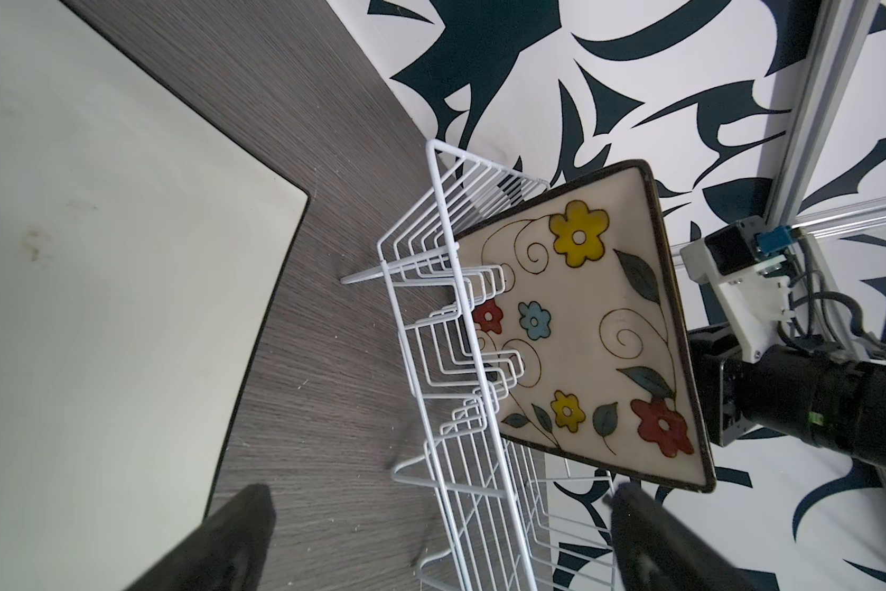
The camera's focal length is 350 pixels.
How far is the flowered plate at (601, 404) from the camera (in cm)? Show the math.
True span ≈ 21.2 cm
Opposite edges: (550, 190), (612, 470)
Span in the image = √((612 - 550)² + (470 - 190)²) = 287 px
Distance from the camera = focal length · true span / span in the image = 350 · 21.2 / 287 = 25.9 cm
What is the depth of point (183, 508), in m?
0.17
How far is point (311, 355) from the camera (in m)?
0.24
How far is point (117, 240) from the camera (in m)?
0.16
